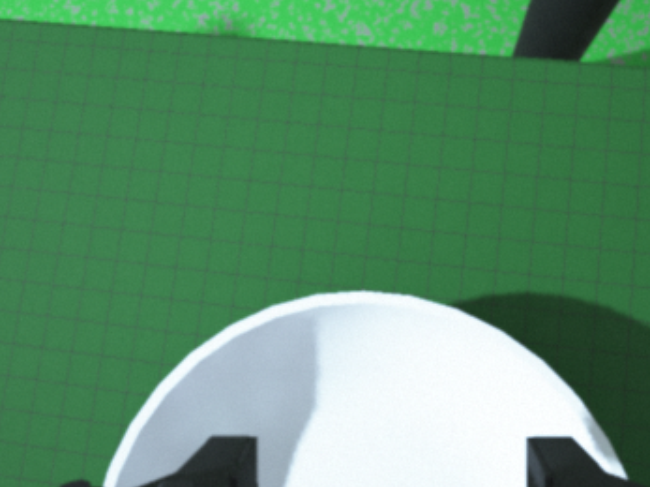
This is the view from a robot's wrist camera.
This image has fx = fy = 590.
Input: I want to know how far the bowl at pixel <368, 435> is from the camera. Answer in a sentence.
Output: The camera sees the bowl at pixel <368, 435> at a depth of 20.0cm.
Input: How far is the surface at <383, 338> away from the bowl at pixel <368, 435>? Answer in a sentence.
Output: The bowl at pixel <368, 435> lies at a distance from the surface at <383, 338> of about 3.7cm.
Input: What's the z-distance of the surface at <167, 96> from the camera? Answer in a sentence.
Output: The surface at <167, 96> is at a depth of 22.3cm.
Input: how far away is the surface at <163, 450> from the camera in this shot
Answer in a sentence.
Output: The depth of the surface at <163, 450> is 19.1cm.
